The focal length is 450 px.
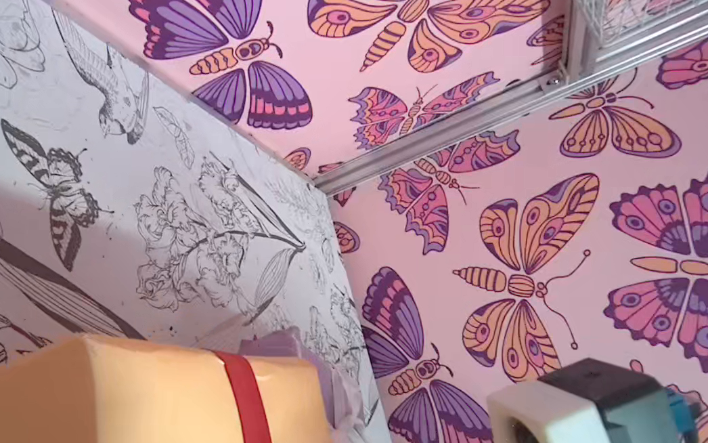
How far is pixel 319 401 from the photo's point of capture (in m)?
0.230

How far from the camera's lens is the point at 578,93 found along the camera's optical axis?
0.798 metres

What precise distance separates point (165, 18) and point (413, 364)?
1.994 feet

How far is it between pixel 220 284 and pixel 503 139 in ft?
1.827

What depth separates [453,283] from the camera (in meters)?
0.793

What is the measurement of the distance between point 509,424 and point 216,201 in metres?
0.345

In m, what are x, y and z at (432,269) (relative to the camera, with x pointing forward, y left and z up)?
(0.806, -0.114, -0.076)

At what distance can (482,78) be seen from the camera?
759 millimetres

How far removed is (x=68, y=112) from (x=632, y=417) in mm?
344

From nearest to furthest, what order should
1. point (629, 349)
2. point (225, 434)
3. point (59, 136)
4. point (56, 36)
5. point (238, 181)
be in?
point (225, 434)
point (59, 136)
point (56, 36)
point (238, 181)
point (629, 349)

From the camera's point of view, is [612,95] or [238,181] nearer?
[238,181]

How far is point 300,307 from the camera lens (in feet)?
1.885

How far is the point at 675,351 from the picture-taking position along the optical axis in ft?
2.291

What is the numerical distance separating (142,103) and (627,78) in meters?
0.687

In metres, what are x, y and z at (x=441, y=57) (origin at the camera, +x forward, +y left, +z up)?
(0.673, -0.105, 0.204)

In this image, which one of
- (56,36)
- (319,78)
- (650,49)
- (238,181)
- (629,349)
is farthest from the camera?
(650,49)

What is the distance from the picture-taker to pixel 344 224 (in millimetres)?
870

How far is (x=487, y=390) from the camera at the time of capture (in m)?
0.748

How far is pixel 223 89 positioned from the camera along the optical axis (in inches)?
21.42

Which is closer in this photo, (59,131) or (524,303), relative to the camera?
(59,131)

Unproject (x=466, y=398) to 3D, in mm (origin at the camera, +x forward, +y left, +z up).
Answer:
(752, -157, -251)

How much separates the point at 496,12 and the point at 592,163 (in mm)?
267
